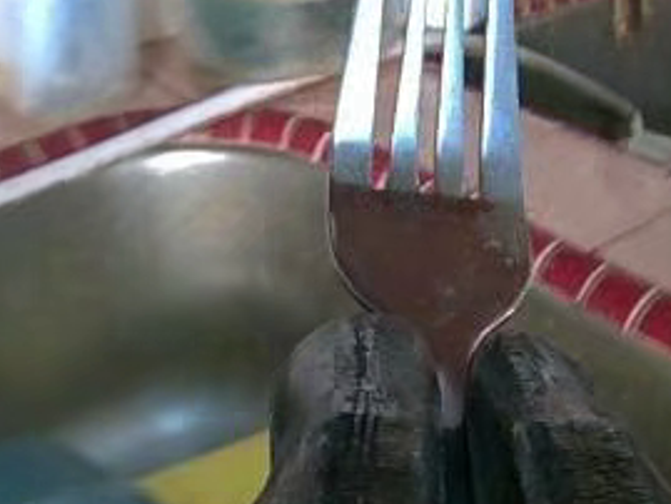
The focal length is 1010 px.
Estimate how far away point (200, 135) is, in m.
0.426
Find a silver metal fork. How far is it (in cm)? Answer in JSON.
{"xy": [435, 255], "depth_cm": 11.8}
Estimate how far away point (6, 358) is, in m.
0.413
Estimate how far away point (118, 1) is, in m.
0.412
